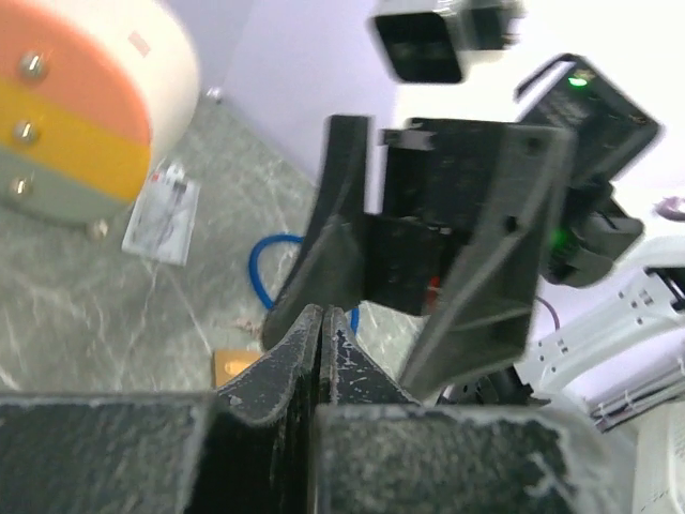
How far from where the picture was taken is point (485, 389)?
2.019 feet

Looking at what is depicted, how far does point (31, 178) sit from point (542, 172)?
53.4 centimetres

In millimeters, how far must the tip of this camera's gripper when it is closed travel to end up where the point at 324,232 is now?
72

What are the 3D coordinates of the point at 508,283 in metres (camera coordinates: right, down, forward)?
(0.071, 0.011, 0.196)

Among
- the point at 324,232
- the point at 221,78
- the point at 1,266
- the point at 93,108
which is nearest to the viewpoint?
the point at 324,232

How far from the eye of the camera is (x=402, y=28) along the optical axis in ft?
0.679

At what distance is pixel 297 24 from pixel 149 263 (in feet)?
1.755

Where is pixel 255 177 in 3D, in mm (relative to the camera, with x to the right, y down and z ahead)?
(-157, -144, 834)

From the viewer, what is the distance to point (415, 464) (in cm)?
3.1

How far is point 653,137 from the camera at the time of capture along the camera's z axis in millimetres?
261

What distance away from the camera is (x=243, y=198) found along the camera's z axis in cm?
77.9

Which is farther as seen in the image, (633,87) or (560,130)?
(633,87)

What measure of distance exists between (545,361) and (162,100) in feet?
1.744

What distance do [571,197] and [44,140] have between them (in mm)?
494

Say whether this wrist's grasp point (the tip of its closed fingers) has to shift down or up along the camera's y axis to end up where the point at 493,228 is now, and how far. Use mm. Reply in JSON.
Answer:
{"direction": "up", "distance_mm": 29}

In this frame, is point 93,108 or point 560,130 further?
point 93,108

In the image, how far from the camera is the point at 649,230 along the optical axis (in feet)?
1.124

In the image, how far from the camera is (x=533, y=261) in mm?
191

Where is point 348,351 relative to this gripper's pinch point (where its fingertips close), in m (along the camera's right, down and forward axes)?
(0.007, 0.002, -0.048)

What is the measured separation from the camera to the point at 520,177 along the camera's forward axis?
7.12 inches

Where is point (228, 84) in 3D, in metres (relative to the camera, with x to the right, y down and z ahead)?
(-0.241, -0.366, 0.978)

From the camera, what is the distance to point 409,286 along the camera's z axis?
24.0 cm

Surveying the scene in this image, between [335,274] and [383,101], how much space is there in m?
0.680

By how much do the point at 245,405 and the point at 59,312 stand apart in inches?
20.30

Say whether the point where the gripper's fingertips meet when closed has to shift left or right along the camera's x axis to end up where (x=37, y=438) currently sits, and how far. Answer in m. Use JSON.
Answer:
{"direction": "left", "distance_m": 0.016}

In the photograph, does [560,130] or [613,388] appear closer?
[560,130]

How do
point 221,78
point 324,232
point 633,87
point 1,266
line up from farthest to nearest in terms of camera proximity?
point 221,78 > point 633,87 > point 1,266 > point 324,232
